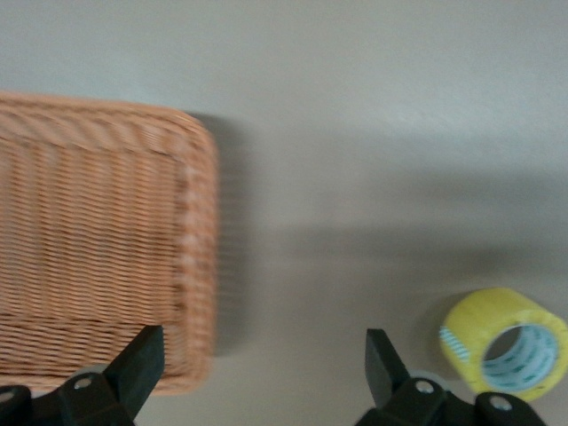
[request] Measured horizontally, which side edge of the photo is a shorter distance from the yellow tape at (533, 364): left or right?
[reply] right
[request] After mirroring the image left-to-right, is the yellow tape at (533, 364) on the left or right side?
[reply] left
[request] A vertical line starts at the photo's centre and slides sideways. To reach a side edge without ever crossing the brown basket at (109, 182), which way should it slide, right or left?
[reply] right
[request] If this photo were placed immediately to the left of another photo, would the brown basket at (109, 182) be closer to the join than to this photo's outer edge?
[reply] no
